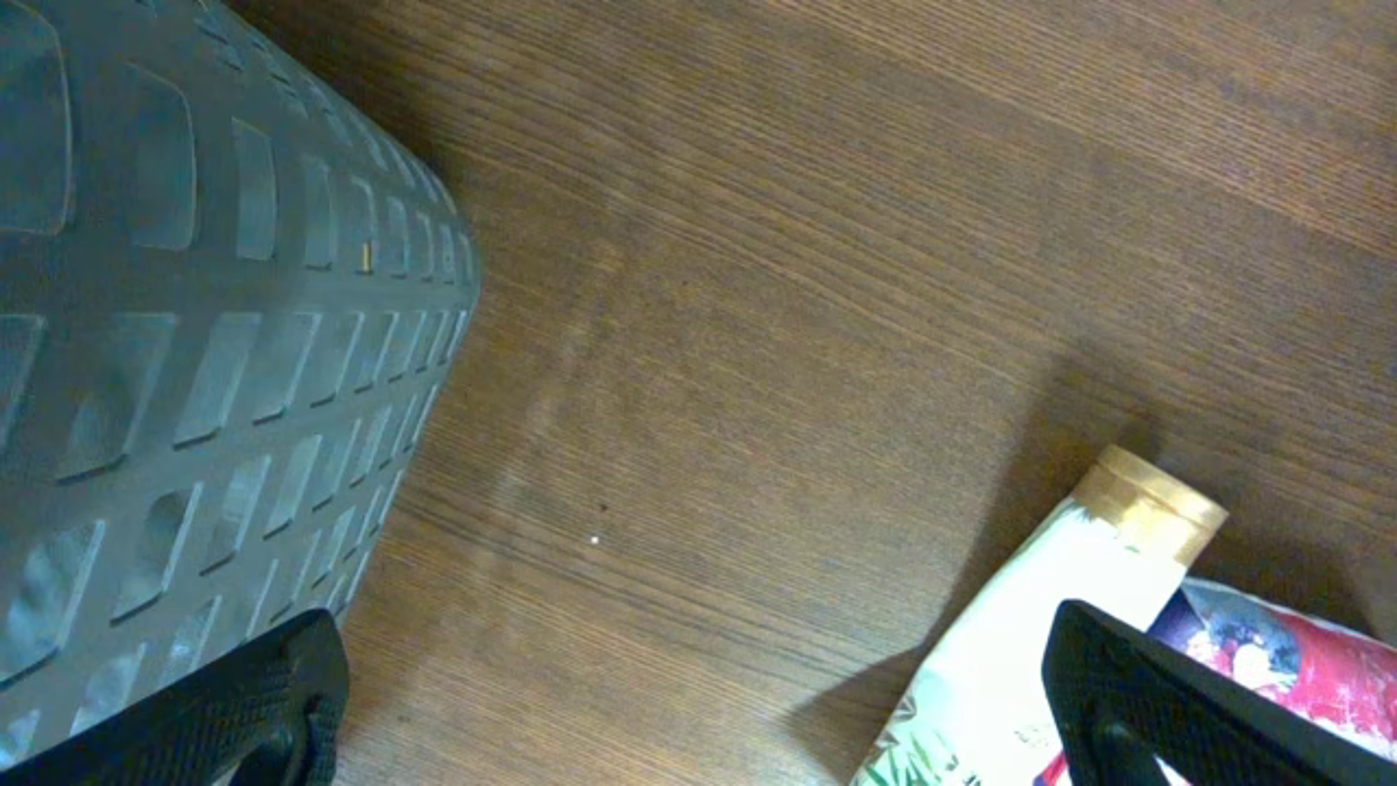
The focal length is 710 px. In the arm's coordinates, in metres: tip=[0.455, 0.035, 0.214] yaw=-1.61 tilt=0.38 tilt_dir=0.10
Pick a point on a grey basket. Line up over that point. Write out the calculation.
Grey basket: at (241, 271)
Where the gripper would land: (725, 431)
Error right in the image ≈ -0.083 m
Error up in the image ≈ 0.052 m
Image right, in the arm's axes = (cos(yaw), sin(yaw)) = (cos(-1.61), sin(-1.61)) = (-0.039, -0.999)
Image up, in the arm's axes = (-sin(yaw), cos(yaw)) = (0.999, -0.039)
Move = error right · image right + error up · image up = -0.083 · (-0.039, -0.999) + 0.052 · (0.999, -0.039) = (0.055, 0.081) m
Goal = tip + move = (0.455, 0.035) + (0.055, 0.081) = (0.510, 0.116) m
Distance to move = √(0.055² + 0.081²) = 0.098 m
Lined up to begin with (within 0.02 m)? 0.098 ≥ 0.02, so no
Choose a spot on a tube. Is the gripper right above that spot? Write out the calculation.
Tube: at (1107, 555)
Where the gripper would land: (725, 431)
Error right in the image ≈ 0.148 m
Error up in the image ≈ -0.040 m
Image right, in the arm's axes = (cos(yaw), sin(yaw)) = (cos(-1.61), sin(-1.61)) = (-0.039, -0.999)
Image up, in the arm's axes = (-sin(yaw), cos(yaw)) = (0.999, -0.039)
Move = error right · image right + error up · image up = 0.148 · (-0.039, -0.999) + (-0.040) · (0.999, -0.039) = (-0.046, -0.146) m
Goal = tip + move = (0.455, 0.035) + (-0.046, -0.146) = (0.409, -0.111) m
Distance to move = √((-0.046)² + (-0.146)²) = 0.153 m
Lined up (within 0.02 m)? 0.153 ≥ 0.02, so no
